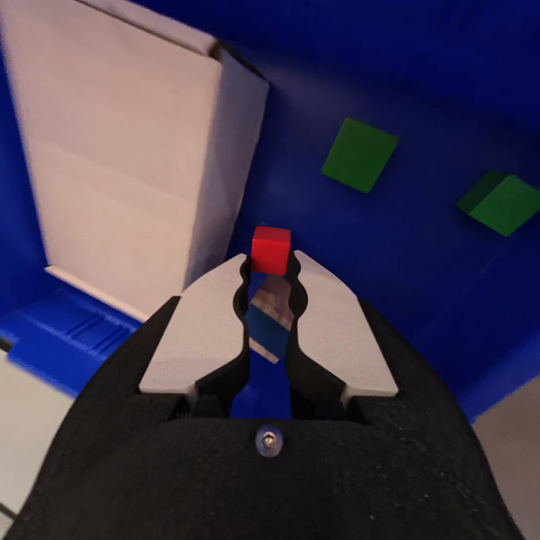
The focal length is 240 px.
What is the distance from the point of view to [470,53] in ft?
0.241

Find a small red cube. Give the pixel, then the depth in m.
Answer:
[270,249], 0.125 m

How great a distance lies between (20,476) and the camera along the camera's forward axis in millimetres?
1740

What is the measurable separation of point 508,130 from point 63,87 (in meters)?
0.201

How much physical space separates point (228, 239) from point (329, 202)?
0.245 ft

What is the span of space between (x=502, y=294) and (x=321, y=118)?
0.422ft

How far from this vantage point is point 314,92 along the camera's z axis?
0.125m

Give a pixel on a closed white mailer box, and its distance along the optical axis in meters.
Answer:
[119, 159], 0.117 meters

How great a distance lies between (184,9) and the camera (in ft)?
0.374

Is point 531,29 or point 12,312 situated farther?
point 12,312

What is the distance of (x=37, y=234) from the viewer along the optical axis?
163 mm

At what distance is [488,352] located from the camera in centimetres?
11.4

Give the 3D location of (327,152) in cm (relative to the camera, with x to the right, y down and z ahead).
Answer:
(3.2, -6.6, 13.4)

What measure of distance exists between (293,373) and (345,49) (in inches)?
4.92

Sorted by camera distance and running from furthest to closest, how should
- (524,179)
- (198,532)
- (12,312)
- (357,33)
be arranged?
(12,312), (524,179), (357,33), (198,532)

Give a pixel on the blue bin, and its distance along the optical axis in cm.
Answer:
[420, 63], 8.7 cm

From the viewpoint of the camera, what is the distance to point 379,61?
97 millimetres

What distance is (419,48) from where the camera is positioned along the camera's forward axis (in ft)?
0.263

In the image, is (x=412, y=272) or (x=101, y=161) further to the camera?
(x=412, y=272)

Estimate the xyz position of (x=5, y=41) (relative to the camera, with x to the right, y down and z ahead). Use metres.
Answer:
(-0.116, -0.100, 0.107)
